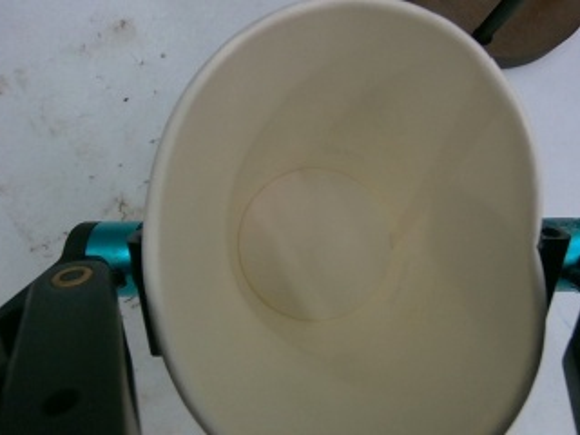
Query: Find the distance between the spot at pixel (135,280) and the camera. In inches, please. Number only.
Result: 2.8
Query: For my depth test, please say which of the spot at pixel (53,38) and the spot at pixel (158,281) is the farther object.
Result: spot at pixel (53,38)
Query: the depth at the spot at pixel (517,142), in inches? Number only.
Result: 2.8
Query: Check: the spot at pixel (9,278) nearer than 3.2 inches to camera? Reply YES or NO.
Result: NO
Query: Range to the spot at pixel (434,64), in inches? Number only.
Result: 2.9
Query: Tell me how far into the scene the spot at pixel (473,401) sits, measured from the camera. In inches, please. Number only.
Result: 2.7
